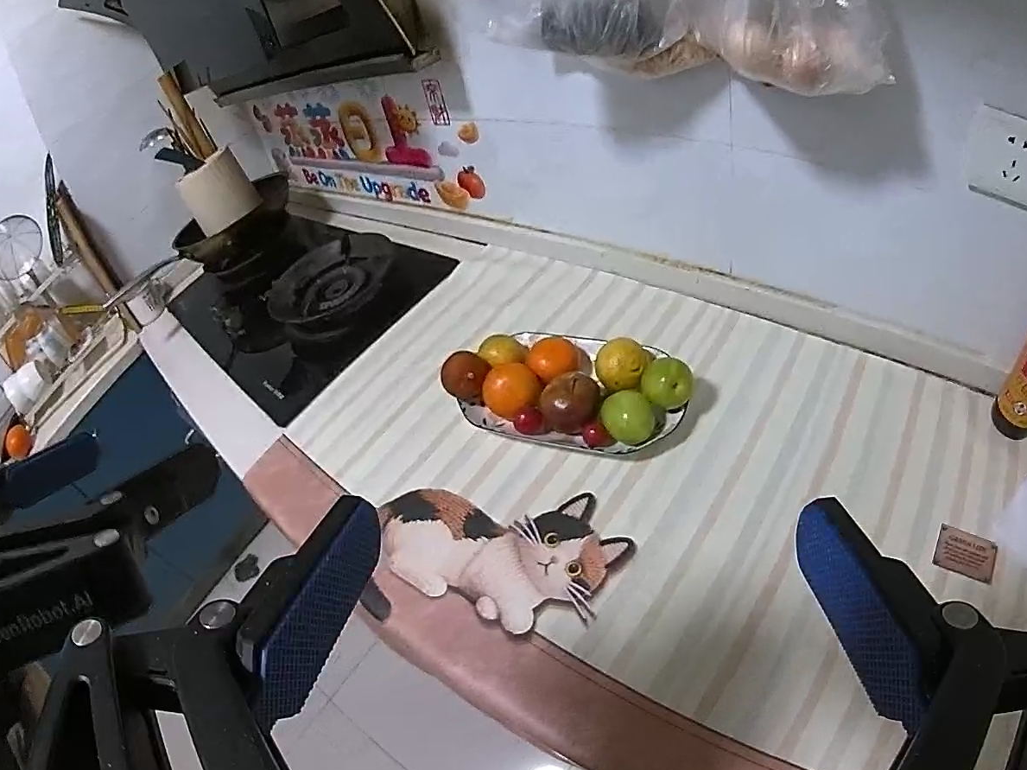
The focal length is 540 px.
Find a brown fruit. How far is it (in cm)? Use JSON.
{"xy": [568, 403], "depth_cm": 55.1}
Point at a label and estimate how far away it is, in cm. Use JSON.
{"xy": [966, 555], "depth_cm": 40.6}
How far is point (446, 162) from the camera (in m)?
0.837
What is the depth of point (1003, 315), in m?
0.473
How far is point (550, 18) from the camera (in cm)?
42.1
